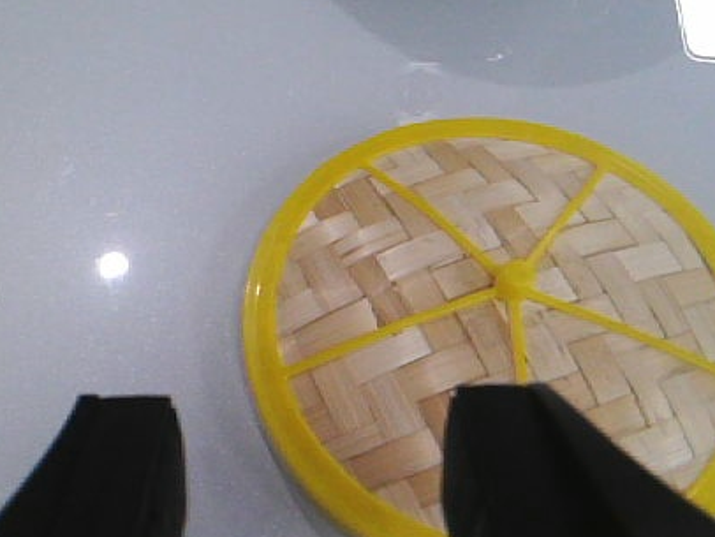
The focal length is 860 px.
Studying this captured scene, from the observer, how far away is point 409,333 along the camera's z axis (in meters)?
0.353

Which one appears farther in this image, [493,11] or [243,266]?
[493,11]

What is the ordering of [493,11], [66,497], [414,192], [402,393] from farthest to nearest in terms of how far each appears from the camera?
[493,11] → [414,192] → [402,393] → [66,497]

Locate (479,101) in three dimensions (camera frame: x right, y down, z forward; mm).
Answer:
(65, -89, 464)

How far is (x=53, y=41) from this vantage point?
0.465 meters

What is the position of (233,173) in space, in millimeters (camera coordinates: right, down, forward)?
(-62, -48, 429)

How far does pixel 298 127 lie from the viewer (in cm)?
44.7

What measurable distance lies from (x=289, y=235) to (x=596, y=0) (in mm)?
249

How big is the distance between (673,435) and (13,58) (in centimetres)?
37.1

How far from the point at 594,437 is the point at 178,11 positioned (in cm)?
44.0

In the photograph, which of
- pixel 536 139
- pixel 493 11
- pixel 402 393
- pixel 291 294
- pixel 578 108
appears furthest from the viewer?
pixel 493 11

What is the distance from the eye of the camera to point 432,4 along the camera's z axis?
19.60 inches

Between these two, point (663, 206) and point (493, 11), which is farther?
point (493, 11)

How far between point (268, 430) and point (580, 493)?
26.6cm

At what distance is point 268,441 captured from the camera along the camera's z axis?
1.186ft

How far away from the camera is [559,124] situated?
0.460m

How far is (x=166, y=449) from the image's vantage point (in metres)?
0.098

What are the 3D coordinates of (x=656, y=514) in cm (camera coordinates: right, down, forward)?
(2.6, 2.2, 8.1)

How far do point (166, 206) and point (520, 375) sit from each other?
18.5 centimetres

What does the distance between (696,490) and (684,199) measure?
0.137 metres

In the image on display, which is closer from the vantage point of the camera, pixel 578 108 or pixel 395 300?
pixel 395 300

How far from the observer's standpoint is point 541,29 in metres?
0.493

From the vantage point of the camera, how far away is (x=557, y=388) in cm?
34.1
